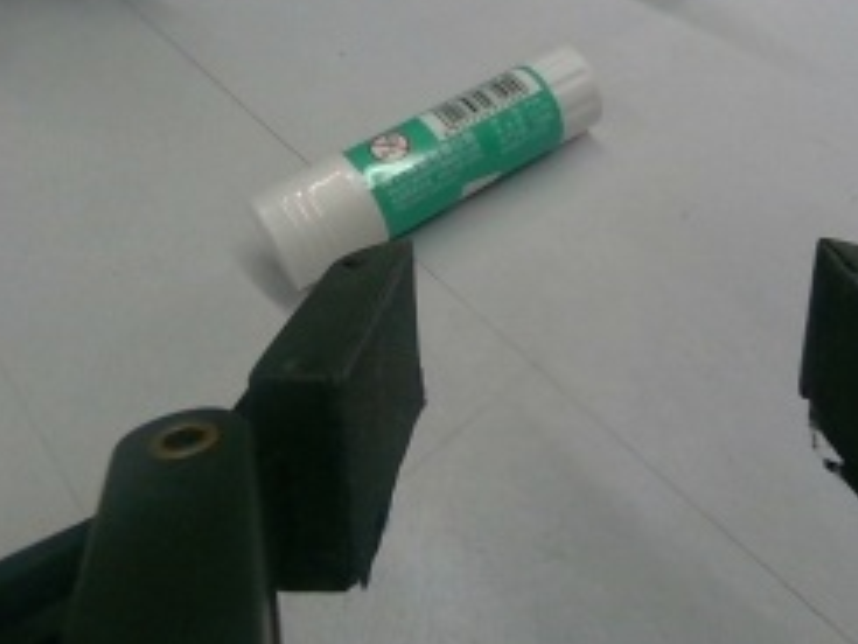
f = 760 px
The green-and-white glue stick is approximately 1 inch in width.
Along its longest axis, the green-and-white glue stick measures 4 inches.
